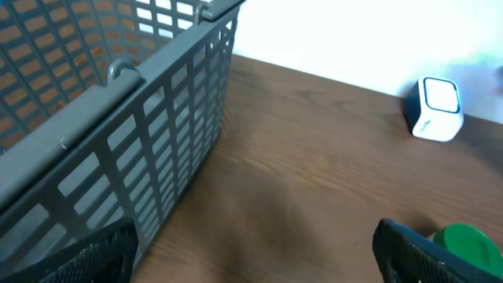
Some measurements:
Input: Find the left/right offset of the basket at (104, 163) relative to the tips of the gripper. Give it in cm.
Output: 9.2 centimeters left
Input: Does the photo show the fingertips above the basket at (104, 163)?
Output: no
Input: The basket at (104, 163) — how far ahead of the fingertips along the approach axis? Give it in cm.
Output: ~6.5 centimeters
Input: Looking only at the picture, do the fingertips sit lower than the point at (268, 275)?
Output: no
